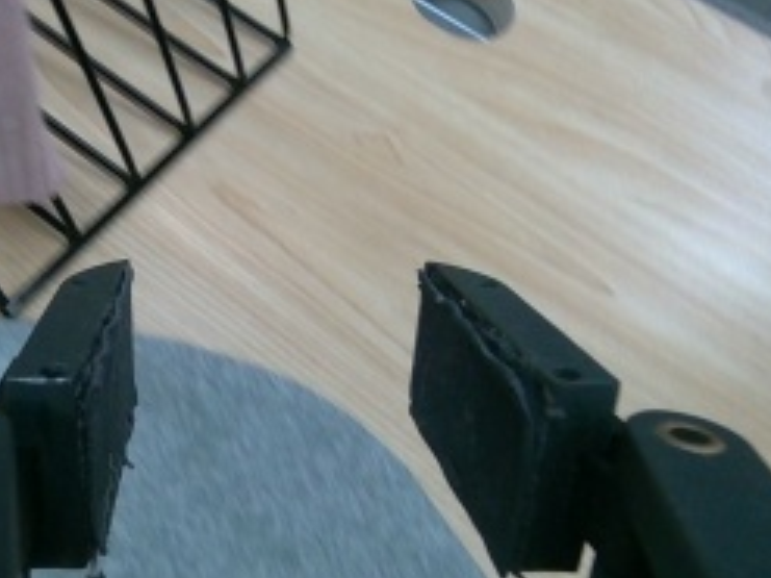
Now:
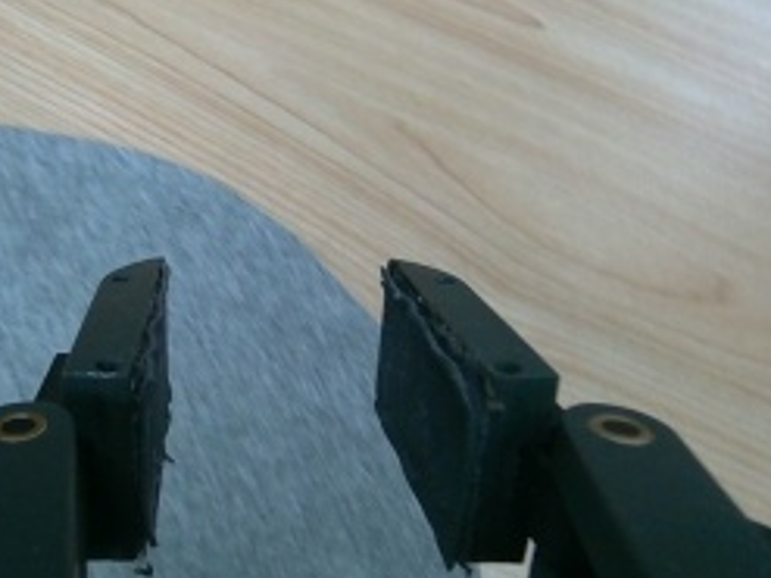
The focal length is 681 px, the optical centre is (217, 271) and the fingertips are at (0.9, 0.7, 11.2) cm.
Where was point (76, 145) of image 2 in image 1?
[236, 367]
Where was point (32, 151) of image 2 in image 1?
[201, 369]
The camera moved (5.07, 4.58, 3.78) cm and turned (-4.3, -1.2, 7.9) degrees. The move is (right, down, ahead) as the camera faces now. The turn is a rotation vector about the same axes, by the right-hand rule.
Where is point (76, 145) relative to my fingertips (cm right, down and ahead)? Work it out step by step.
In image 1: (236, 367)
Lens distortion: small
With the camera's turn undone = (236, 367) rotated by (4.3, 1.2, -7.9) degrees = (259, 311)
Disparity in x = 259 - 76 = 183 px
Pixels from centre = 259 - 217 = 42 px
Depth = (focal length * move right - pixels from centre * move ahead) / disparity = (681 * 5.07 - 42 * 3.78) / 183 = (3452.67 - 158.76) / 183 = 3293.91 / 183 = 18.0 cm
Right of the camera = (x - centre x) * depth / focal length = (76 - 217) * 18.0 / 681 = -3.7 cm
Down from the camera = (y - centre y) * depth / focal length = (145 - 271) * 18.0 / 681 = -3.3 cm
From the fingertips = (right, down, depth) - fingertips = (-3.7, -3.3, 18.0) - (0.9, 0.7, 11.2) = (-4.6, -4.0, 6.8) cm
Would the fingertips close on that exact spot? no
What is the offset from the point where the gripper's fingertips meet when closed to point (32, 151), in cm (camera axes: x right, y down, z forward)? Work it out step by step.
In image 1: (201, 369)
Lens distortion: small
With the camera's turn undone = (201, 369) rotated by (4.3, 1.2, -7.9) degrees = (225, 318)
Disparity in x = 225 - 32 = 193 px
Pixels from centre = 225 - 217 = 8 px
Depth = (focal length * move right - pixels from centre * move ahead) / disparity = (681 * 5.07 - 8 * 3.78) / 193 = (3452.67 - 30.24) / 193 = 3422.43 / 193 = 17.7 cm
Right of the camera = (x - centre x) * depth / focal length = (32 - 217) * 17.7 / 681 = -4.8 cm
Down from the camera = (y - centre y) * depth / focal length = (151 - 271) * 17.7 / 681 = -3.1 cm
From the fingertips = (right, down, depth) - fingertips = (-4.8, -3.1, 17.7) - (0.9, 0.7, 11.2) = (-5.7, -3.8, 6.5) cm
Would the fingertips close on that exact spot? no
